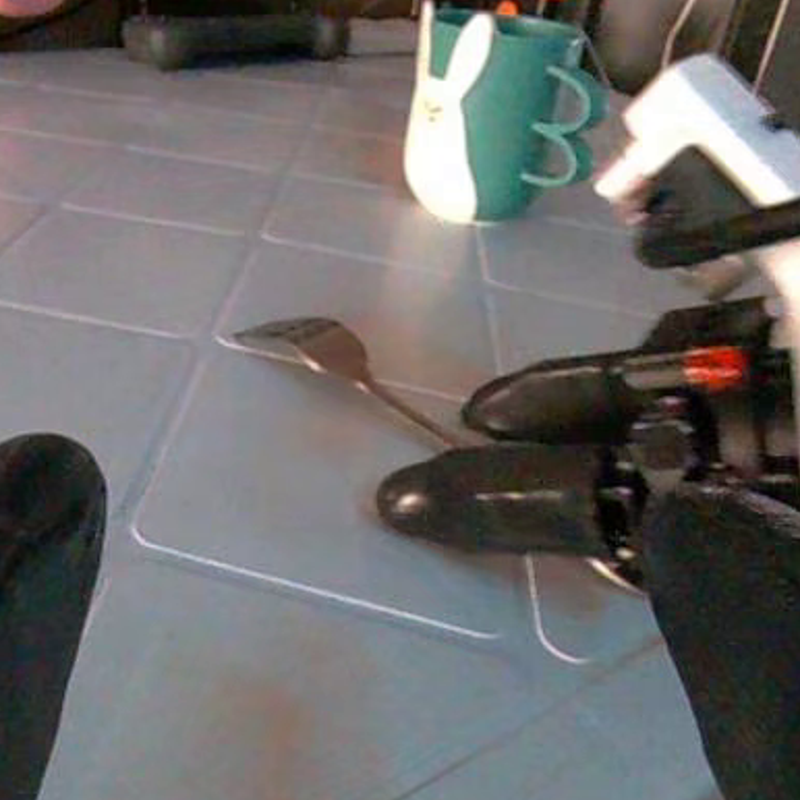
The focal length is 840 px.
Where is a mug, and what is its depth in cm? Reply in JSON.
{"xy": [488, 139], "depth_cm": 39.7}
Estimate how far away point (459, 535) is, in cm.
21.1
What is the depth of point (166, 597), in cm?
19.7
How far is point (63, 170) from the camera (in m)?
0.45
